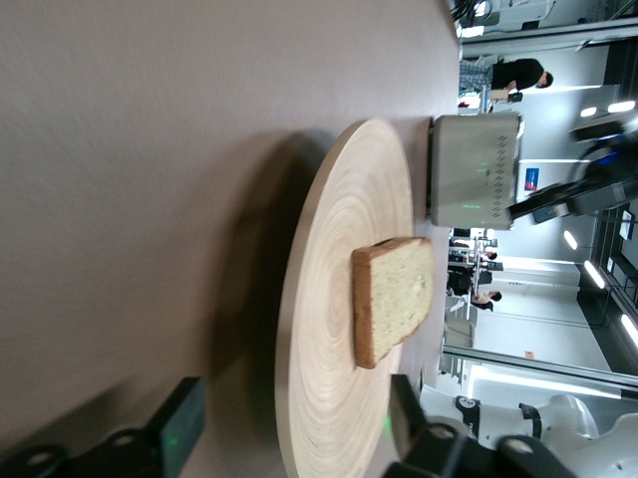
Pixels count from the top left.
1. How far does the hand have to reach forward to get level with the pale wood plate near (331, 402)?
around 13.0 centimeters
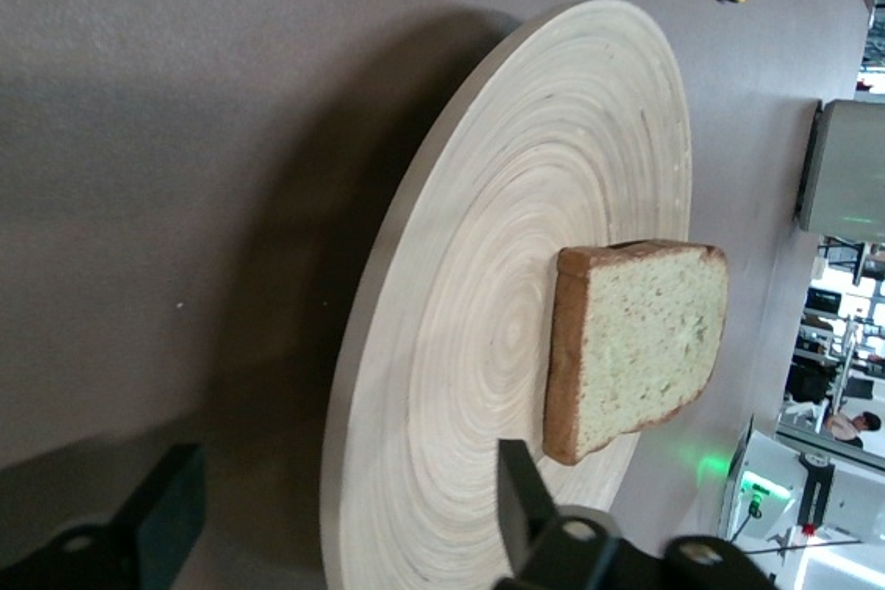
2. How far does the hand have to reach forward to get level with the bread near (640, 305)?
around 16.7 centimeters
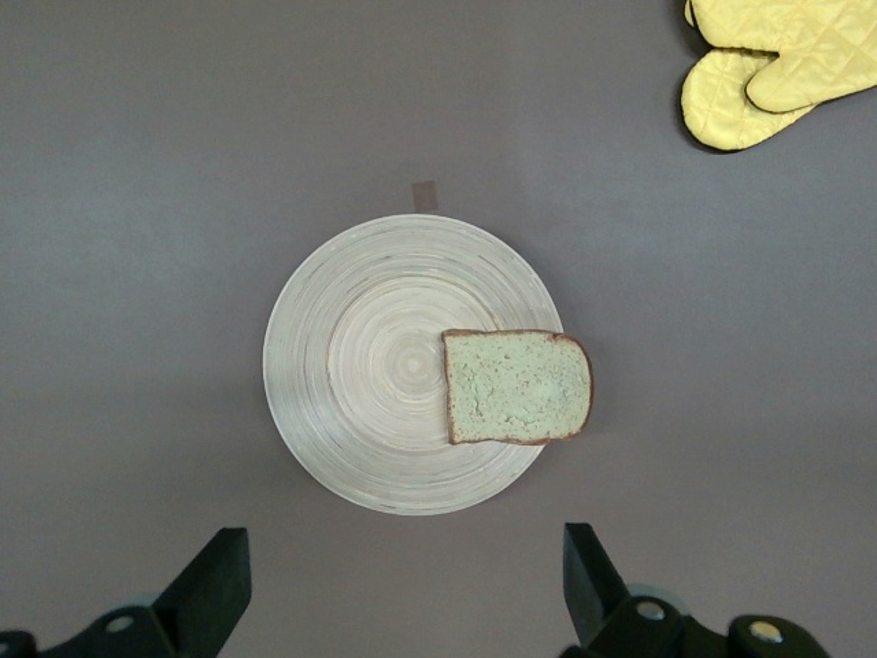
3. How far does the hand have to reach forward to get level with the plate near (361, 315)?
around 38.7 centimeters
